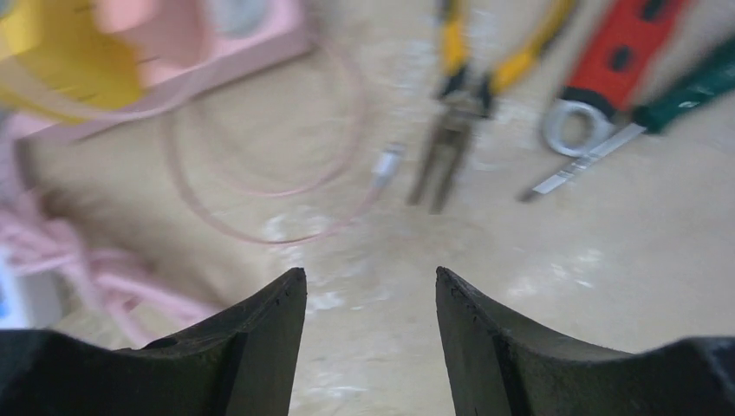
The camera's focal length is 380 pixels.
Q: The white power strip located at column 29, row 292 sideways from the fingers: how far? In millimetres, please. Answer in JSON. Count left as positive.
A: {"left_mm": 249}
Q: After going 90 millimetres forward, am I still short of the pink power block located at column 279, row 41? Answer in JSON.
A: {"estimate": true}
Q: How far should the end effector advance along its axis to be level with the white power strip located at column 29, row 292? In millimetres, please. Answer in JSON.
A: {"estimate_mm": 62}
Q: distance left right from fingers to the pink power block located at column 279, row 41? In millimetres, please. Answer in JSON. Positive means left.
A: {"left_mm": 50}
